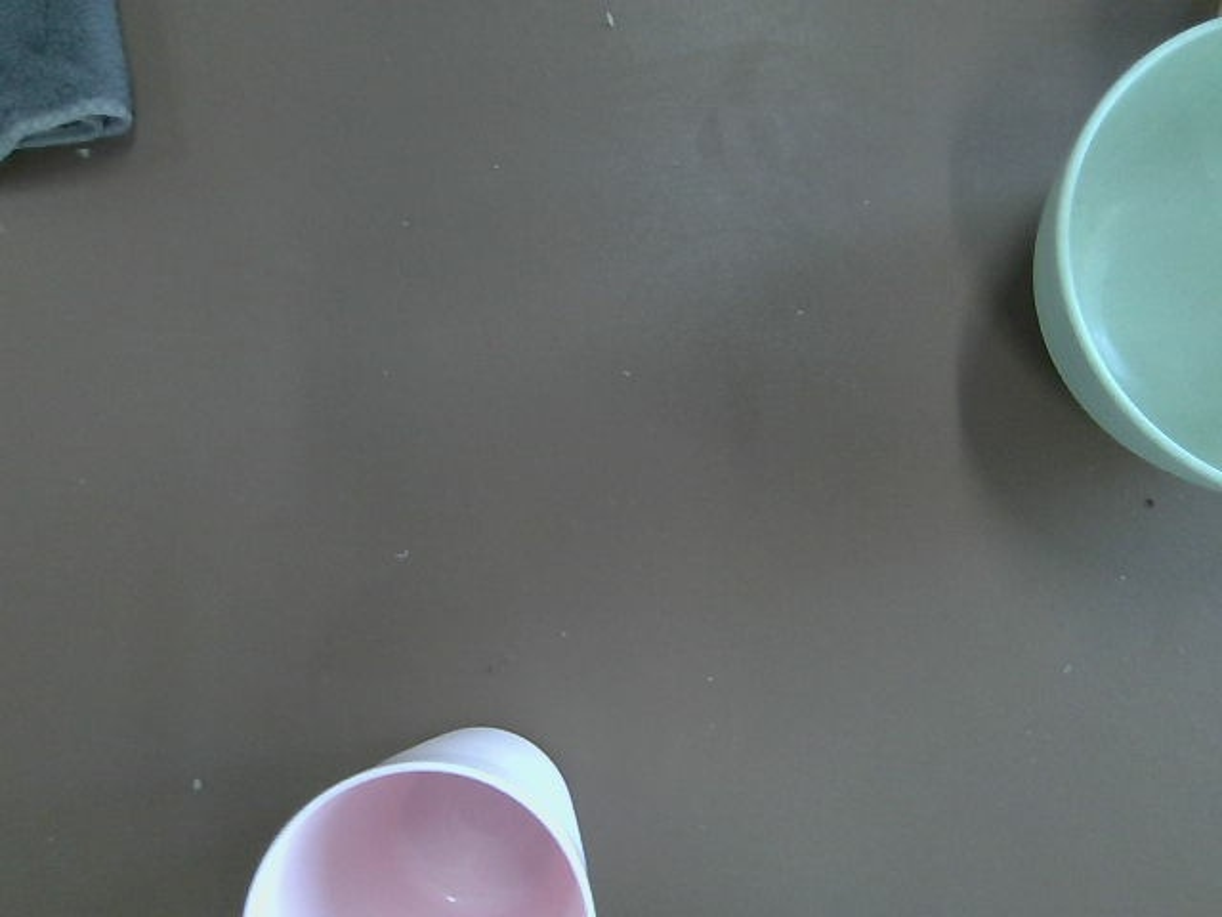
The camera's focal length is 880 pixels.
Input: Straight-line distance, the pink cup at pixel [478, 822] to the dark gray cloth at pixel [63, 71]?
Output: ~27.0 cm
